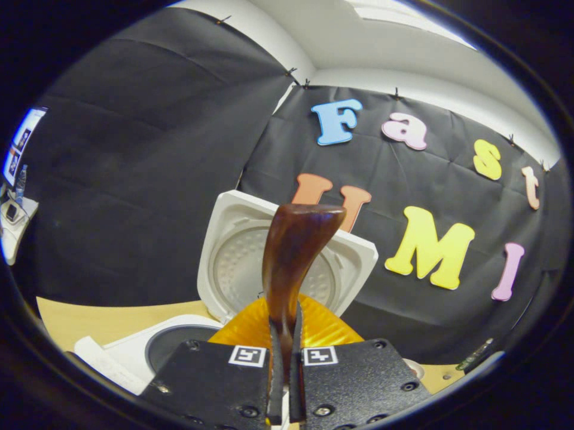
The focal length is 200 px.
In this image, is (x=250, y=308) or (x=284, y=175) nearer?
(x=250, y=308)

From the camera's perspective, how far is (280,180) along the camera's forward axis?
2.655ft

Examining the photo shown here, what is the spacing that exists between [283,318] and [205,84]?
114.3 cm

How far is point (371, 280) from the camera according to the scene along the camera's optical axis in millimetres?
620

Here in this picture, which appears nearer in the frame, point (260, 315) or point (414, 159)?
point (260, 315)

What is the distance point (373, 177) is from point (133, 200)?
1.012 meters

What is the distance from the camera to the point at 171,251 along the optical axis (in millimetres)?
774

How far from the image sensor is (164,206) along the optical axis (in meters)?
0.737

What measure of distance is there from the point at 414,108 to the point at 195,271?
1502mm

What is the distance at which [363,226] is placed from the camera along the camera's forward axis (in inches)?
27.31

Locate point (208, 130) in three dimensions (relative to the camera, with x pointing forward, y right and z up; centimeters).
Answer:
(83.3, -39.5, 49.3)

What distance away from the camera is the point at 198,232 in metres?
0.764

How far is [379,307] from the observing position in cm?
57.5

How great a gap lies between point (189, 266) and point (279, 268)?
2.705ft

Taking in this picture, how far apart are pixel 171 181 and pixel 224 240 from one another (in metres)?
0.702

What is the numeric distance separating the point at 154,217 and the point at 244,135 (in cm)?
62.1

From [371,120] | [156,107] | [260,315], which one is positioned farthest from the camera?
[371,120]

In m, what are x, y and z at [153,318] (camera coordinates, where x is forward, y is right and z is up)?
(0.393, -0.406, -0.355)

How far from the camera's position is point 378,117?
2.566 ft

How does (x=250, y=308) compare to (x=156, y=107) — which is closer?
(x=250, y=308)

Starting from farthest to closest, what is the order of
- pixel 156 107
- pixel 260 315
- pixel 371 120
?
pixel 371 120 > pixel 156 107 > pixel 260 315

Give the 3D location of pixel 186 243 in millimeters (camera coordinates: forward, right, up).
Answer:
(762, -448, -142)

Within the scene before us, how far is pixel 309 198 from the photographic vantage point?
756 mm
